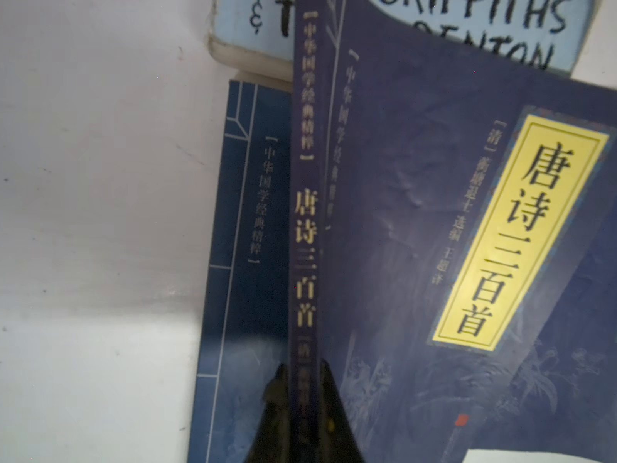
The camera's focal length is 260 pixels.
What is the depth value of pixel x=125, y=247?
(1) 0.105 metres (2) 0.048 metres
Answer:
(1) 0.105 metres
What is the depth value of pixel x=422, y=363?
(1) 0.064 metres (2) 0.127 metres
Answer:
(2) 0.127 metres
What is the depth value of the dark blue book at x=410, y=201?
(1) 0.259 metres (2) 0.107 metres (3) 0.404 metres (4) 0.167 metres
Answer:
(2) 0.107 metres
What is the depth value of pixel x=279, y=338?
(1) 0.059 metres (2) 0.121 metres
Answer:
(2) 0.121 metres
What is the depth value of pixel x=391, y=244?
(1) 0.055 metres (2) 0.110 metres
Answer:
(2) 0.110 metres
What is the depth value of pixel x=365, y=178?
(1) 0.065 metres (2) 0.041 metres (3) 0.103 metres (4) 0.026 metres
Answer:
(3) 0.103 metres
